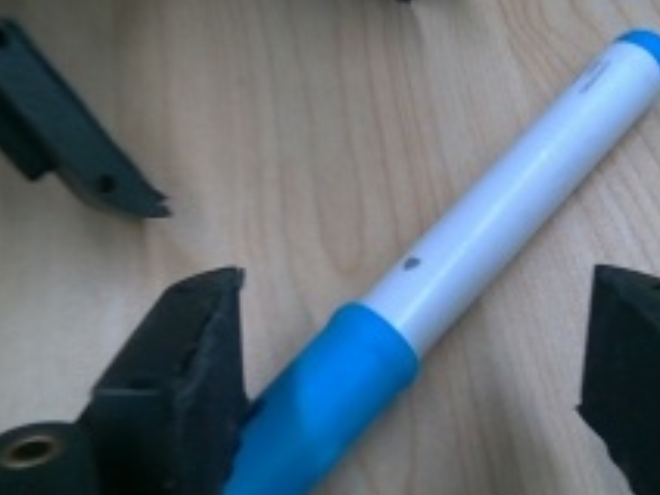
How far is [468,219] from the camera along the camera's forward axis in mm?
119

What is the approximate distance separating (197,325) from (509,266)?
73 mm

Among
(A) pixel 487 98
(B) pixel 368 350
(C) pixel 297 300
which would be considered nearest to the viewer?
(B) pixel 368 350

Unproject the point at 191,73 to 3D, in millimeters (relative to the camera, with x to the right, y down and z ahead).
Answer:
(-31, -40, 156)

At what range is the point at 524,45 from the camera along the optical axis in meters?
0.16

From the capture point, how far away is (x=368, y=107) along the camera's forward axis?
0.491 ft

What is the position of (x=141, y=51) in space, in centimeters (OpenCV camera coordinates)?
(-4.3, -4.5, 16.0)

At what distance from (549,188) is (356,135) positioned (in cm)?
4.4

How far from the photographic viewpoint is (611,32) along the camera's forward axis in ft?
0.52

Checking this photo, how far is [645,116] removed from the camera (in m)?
0.15

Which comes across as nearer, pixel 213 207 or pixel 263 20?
pixel 213 207

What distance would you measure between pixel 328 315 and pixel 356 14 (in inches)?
3.09

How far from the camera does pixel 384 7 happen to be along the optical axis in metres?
0.16

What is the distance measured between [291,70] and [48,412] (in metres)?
0.09

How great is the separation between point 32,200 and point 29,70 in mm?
39

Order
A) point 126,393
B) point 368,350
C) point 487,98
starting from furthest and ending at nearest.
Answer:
point 487,98 → point 368,350 → point 126,393

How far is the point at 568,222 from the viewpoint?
13.4cm

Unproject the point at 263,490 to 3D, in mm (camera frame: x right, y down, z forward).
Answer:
(-10, 36, 99)

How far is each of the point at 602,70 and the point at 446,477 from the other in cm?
8.5

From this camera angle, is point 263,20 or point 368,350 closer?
point 368,350

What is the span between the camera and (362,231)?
0.14 m

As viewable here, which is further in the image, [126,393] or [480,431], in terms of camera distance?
[480,431]

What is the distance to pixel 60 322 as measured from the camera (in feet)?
0.42
